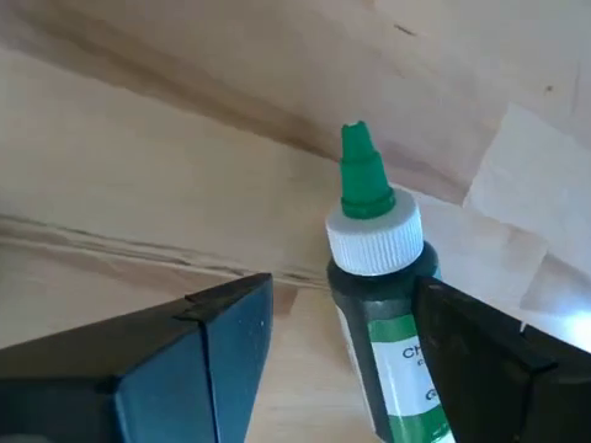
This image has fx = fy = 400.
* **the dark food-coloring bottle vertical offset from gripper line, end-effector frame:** Up: 0.009 meters.
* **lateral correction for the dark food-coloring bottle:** Right: 0.009 meters.
